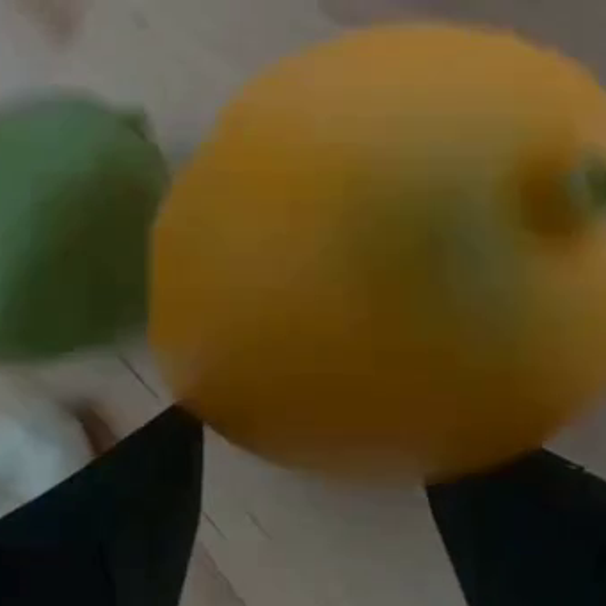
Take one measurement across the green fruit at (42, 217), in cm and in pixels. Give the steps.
Actual size ≈ 5.4 cm
Endpoints: (20, 361), (61, 96)
Size in pixels = √((61 − 20)² + (361 − 96)²) = 268 px
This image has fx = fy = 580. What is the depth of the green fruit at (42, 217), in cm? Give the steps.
Distance from the camera = focal length × actual size / size in pixels = 580 × 5.4 / 268 = 11.7 cm
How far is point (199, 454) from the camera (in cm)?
10.1
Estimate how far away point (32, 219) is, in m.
0.107
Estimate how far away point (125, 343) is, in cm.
13.8
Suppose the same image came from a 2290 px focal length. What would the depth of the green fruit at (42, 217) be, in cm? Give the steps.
Distance from the camera = focal length × actual size / size in pixels = 2290 × 5.4 / 268 = 46.1 cm
